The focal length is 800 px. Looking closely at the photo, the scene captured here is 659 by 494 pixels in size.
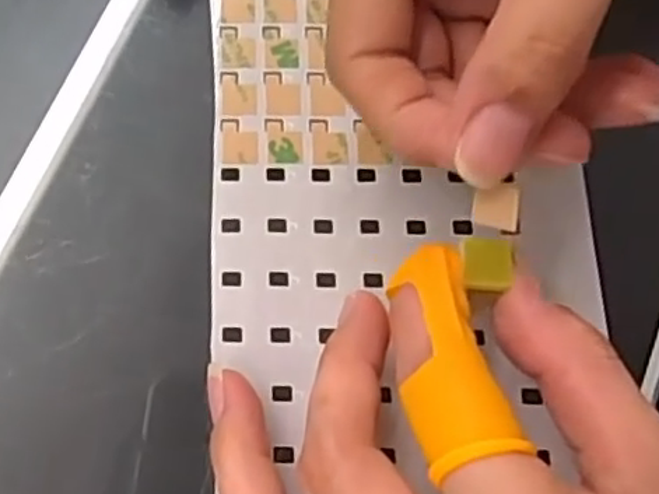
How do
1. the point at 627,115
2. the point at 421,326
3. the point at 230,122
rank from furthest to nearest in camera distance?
the point at 230,122 → the point at 627,115 → the point at 421,326

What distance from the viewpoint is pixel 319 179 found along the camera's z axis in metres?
0.217

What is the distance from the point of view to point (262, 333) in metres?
0.200

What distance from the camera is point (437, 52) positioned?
0.653 ft

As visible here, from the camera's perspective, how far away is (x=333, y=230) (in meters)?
0.213

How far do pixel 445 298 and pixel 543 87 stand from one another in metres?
0.045

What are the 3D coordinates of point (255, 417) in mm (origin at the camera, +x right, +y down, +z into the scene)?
(-17, 38, 176)

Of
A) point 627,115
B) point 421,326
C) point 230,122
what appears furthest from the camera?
point 230,122

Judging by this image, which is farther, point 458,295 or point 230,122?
point 230,122

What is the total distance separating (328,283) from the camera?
0.682 feet

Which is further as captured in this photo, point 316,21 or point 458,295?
point 316,21

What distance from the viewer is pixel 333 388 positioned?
0.170 metres

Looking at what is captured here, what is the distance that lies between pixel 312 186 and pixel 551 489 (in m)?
0.099

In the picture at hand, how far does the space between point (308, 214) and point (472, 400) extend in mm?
75

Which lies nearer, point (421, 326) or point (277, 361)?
point (421, 326)

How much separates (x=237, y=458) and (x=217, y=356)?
33mm

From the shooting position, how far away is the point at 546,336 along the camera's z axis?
0.180 metres

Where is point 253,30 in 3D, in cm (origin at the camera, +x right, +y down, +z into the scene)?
(-2.2, -6.1, 22.9)

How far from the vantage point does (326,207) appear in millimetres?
215

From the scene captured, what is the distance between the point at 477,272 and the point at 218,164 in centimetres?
7.3

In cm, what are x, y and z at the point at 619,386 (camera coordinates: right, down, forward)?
(5.7, 2.9, 17.7)

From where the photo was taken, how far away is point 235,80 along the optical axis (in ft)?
0.731

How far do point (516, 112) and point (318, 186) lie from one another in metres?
0.063
